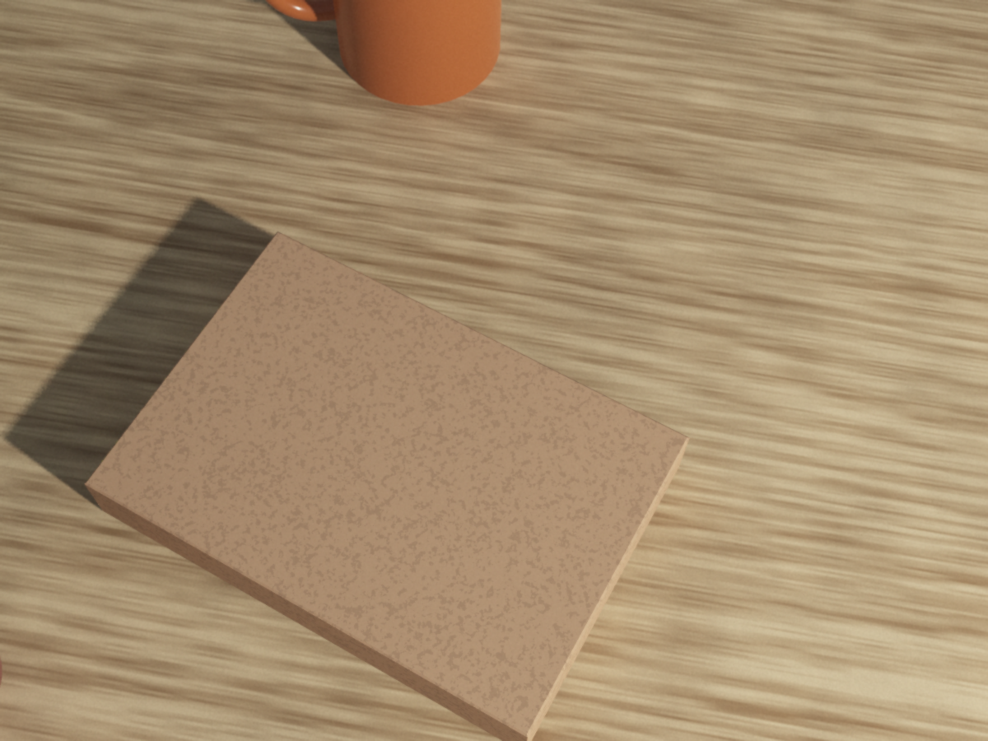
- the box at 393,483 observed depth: 49.8cm.
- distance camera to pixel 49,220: 58.7cm.
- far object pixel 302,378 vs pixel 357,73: Pixel 357,73.
